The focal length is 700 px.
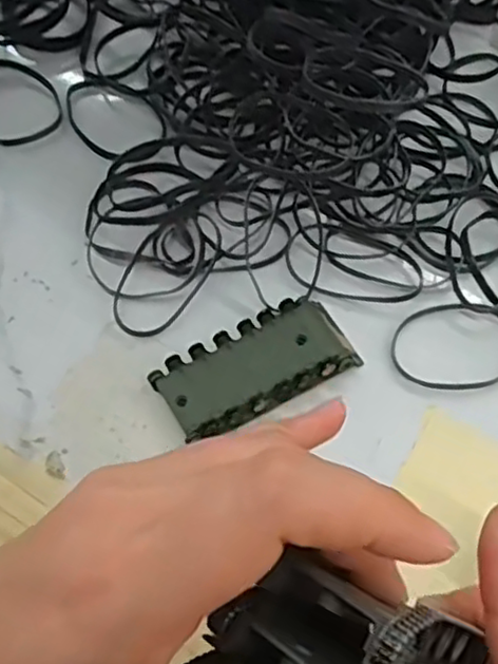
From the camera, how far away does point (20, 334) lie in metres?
0.362

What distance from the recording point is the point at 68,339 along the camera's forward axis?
358 millimetres

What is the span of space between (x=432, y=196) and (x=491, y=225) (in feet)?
0.134

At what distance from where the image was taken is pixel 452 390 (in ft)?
1.125

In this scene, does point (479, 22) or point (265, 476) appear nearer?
point (265, 476)

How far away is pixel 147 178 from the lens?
1.344 feet

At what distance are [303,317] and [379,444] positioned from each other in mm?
74

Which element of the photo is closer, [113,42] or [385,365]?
[385,365]

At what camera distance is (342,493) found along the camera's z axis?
126mm

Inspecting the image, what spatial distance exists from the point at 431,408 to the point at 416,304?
2.30 inches

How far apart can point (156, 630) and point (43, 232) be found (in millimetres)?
298

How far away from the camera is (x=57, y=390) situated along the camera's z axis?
34.3 centimetres

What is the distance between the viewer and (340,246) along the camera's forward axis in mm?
389

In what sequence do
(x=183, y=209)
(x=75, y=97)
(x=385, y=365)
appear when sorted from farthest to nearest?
1. (x=75, y=97)
2. (x=183, y=209)
3. (x=385, y=365)

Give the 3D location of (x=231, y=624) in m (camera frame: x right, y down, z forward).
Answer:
(-0.004, 0.068, 0.153)

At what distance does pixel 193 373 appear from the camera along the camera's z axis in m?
0.337

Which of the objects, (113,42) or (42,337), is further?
(113,42)

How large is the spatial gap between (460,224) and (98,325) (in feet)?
0.650

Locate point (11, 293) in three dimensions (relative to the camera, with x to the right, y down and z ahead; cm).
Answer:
(-12.2, -1.7, 37.3)

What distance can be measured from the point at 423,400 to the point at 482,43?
26.1 centimetres

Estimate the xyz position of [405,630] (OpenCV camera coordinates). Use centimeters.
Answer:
(3.2, 6.1, 13.3)

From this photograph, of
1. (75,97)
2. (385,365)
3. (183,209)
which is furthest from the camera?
(75,97)

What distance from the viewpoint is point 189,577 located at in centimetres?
12.6
